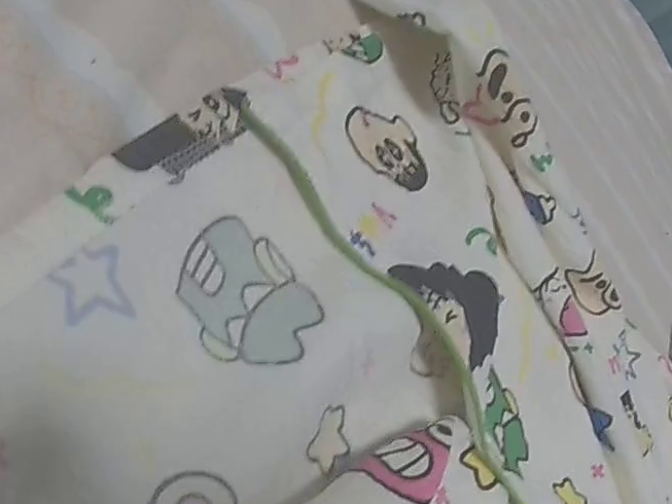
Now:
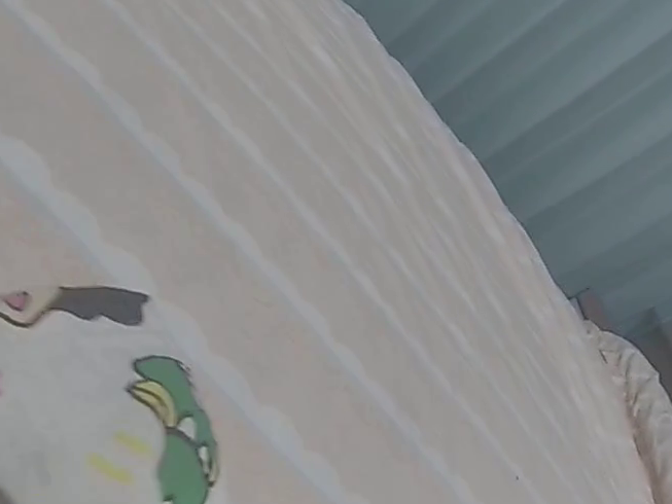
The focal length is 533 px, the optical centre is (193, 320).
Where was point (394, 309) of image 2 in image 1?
[570, 73]
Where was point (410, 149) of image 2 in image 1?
out of view
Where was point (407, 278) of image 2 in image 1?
[578, 62]
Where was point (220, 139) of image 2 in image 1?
out of view
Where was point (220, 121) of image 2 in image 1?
out of view
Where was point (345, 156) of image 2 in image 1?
out of view
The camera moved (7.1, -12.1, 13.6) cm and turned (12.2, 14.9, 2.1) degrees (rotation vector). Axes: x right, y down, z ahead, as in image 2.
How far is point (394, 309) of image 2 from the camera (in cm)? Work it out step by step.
In image 1: (570, 73)
Lens distortion: too large to triangulate
Estimated depth ≈ 34.0 cm
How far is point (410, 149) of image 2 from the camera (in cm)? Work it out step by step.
In image 1: out of view, so can't triangulate
Estimated depth ≈ 59.6 cm
